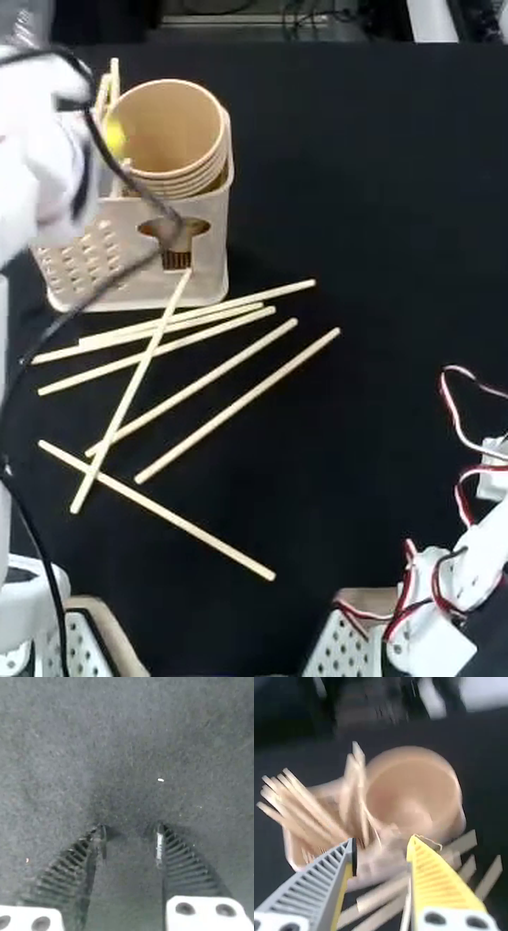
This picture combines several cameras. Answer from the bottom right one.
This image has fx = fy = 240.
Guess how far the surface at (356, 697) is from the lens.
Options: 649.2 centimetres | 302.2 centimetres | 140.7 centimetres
140.7 centimetres
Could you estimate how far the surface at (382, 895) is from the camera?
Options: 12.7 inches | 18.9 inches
12.7 inches
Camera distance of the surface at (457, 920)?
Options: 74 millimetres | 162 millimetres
74 millimetres
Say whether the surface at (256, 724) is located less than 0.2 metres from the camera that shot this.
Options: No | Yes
No
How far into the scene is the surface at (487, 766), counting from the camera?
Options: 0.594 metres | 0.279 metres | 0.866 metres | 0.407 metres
0.407 metres
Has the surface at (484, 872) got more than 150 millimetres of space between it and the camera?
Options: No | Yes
Yes
